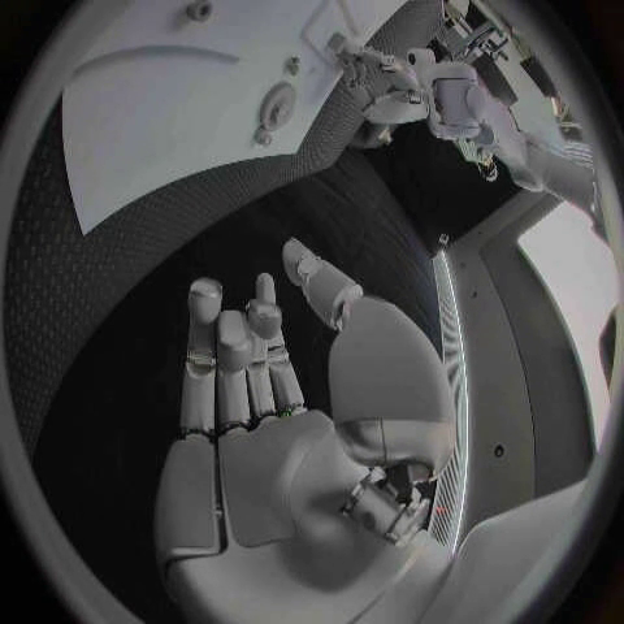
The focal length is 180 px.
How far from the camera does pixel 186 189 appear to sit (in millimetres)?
164

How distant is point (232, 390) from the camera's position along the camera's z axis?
0.088m

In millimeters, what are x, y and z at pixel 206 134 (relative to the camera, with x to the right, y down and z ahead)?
(-107, -150, 131)

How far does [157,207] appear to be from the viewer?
5.56 inches

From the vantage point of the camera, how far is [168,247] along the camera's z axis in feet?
0.663

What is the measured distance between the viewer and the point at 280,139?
0.823 ft

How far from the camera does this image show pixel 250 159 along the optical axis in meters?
0.233

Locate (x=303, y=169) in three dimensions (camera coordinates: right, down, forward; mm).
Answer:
(-11, -345, 467)

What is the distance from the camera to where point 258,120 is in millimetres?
175

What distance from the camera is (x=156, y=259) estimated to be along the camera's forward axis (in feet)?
0.629

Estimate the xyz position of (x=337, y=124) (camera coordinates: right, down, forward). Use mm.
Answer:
(86, -425, 384)

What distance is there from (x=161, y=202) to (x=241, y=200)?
7.32 inches

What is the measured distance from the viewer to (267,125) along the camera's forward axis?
181mm

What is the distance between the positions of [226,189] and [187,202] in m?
0.077
